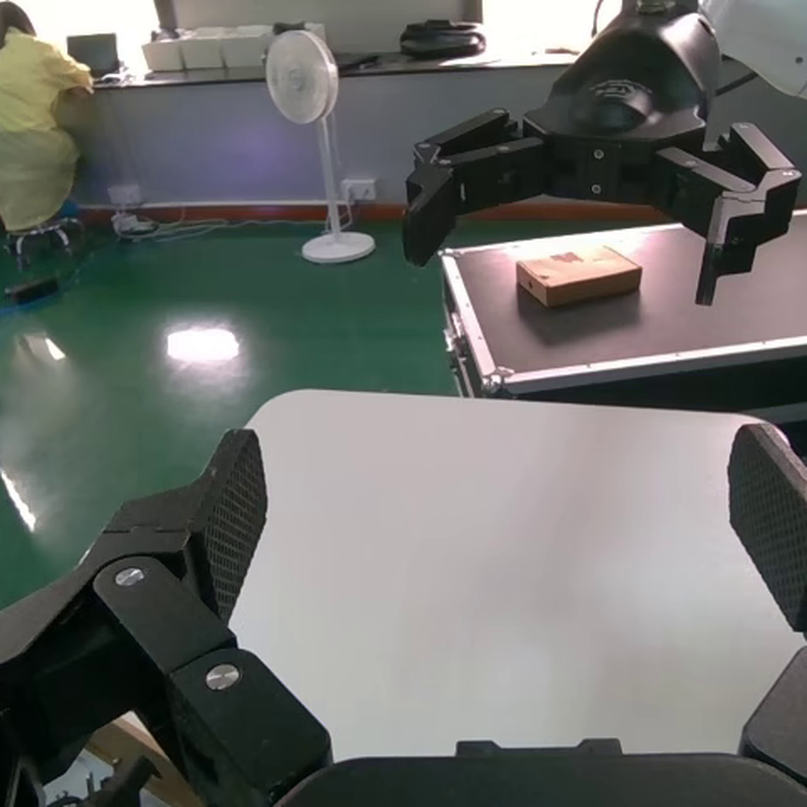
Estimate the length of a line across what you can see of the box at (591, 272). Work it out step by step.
True span: about 26.1 cm
Endpoints: (522, 286), (636, 264)
Span in the image = sqrt((636 - 522)^2 + (286 - 264)^2) = 116 px
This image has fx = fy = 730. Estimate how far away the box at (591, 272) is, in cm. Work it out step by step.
Distance from the camera = focal length * true span / span in the image = 730 * 26.1 / 116 = 164.2 cm
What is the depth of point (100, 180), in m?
3.32
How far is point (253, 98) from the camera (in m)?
3.10
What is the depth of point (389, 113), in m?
3.09
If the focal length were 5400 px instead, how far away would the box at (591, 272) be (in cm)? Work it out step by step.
Distance from the camera = focal length * true span / span in the image = 5400 * 26.1 / 116 = 1215.0 cm
